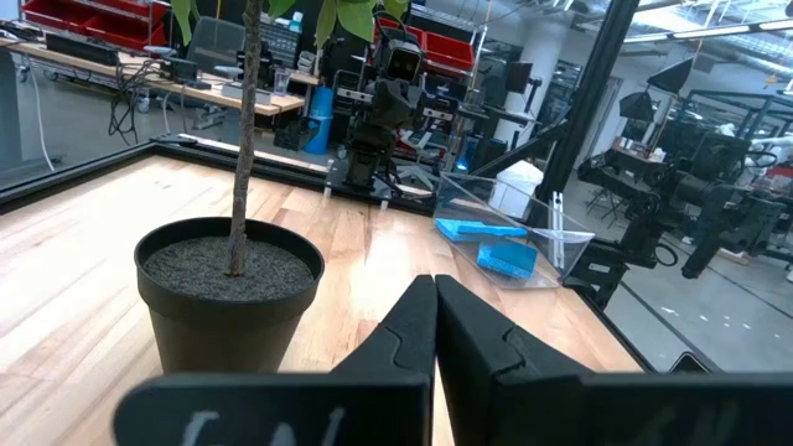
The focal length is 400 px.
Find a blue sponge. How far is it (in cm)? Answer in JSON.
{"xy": [508, 258], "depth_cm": 60.5}
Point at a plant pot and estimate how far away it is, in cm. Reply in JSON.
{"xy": [218, 335], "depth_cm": 23.5}
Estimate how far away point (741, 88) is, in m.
4.377
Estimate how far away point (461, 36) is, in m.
4.782
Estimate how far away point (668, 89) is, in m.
4.500
